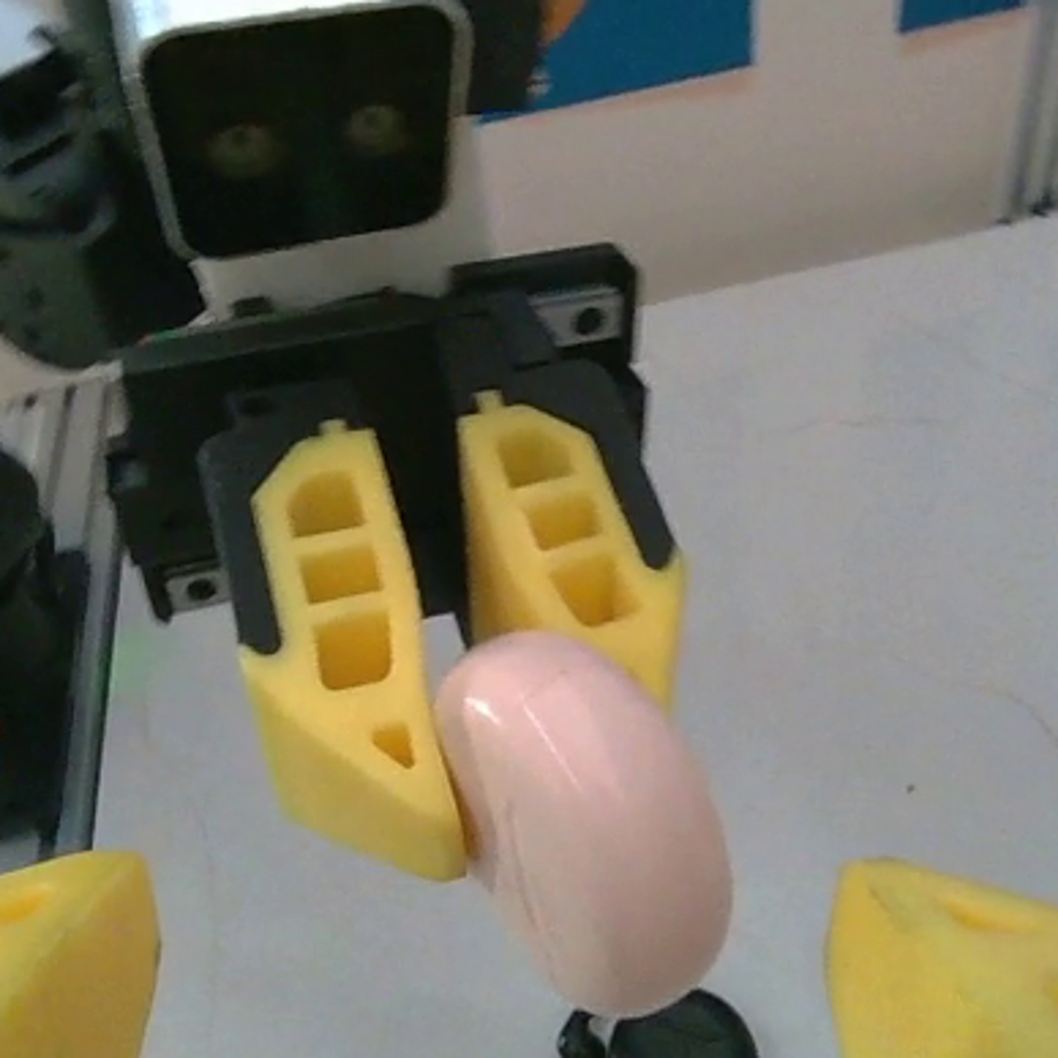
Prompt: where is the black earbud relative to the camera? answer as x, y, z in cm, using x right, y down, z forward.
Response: [3.6, 17.7, 36.3]

